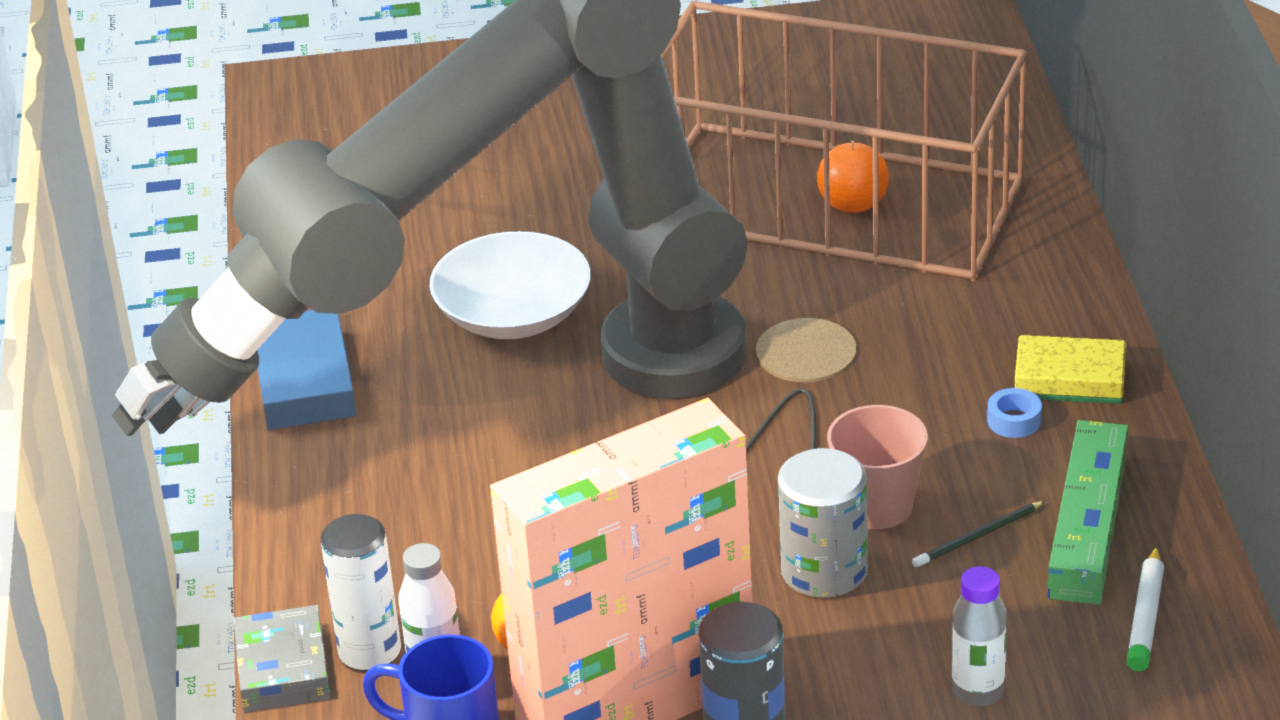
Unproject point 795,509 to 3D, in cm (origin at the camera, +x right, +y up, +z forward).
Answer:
(12.9, -12.4, 255.0)

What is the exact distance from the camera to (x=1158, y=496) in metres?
2.685

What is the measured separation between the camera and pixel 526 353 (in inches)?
114.04

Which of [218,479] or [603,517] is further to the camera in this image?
[218,479]

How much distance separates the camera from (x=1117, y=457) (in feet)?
8.766

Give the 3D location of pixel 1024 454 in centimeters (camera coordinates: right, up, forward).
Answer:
(34.4, -8.4, 274.0)

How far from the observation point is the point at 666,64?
328.8 cm

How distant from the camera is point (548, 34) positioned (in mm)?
2548

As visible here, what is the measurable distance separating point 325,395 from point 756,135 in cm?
59.5

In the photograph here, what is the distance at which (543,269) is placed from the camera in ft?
9.758

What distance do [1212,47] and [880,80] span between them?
0.572 m

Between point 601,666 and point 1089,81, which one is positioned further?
point 1089,81

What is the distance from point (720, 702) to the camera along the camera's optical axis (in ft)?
7.919

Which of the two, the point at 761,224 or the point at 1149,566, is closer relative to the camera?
the point at 1149,566

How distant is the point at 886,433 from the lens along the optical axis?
2688mm

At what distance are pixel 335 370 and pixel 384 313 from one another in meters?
0.136

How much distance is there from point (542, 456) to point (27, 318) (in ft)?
1.554
